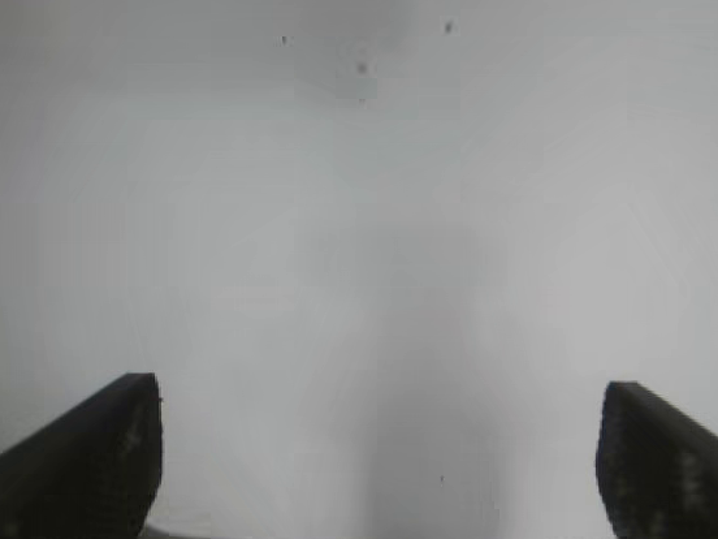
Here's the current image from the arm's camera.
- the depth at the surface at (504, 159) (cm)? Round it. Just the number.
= 27
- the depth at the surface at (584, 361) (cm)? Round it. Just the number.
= 29
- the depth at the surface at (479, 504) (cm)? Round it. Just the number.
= 32
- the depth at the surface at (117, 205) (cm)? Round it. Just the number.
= 29
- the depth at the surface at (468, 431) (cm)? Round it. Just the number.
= 31
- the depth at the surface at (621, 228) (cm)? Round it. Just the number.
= 27
